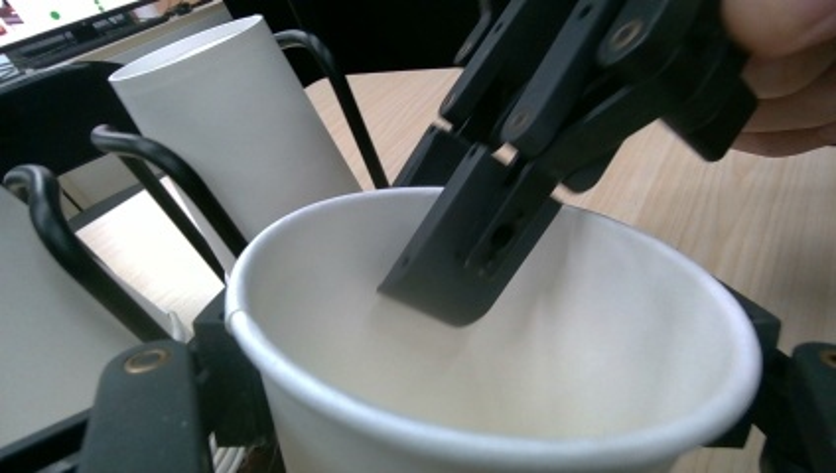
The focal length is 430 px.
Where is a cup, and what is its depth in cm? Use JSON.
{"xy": [553, 334], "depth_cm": 9.8}
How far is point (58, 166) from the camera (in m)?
0.828
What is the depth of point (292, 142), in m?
0.152
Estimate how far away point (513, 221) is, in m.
0.088
